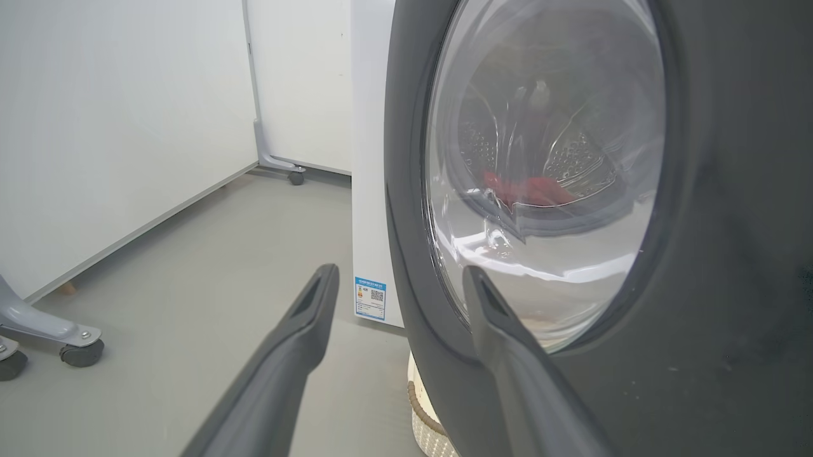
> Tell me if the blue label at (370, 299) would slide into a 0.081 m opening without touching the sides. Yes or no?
yes
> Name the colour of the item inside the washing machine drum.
The item inside the drum is red.
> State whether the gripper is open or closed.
The gripper is open.
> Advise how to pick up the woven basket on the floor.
Lift it by its rope handle.
